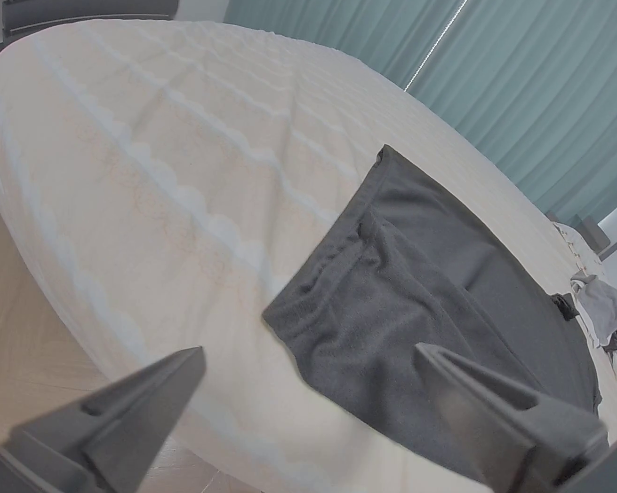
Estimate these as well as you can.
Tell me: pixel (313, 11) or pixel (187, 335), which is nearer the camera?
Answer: Pixel (187, 335)
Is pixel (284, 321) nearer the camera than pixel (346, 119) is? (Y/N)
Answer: Y
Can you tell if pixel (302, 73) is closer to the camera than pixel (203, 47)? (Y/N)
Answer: N
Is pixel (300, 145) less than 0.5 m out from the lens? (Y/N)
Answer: Y
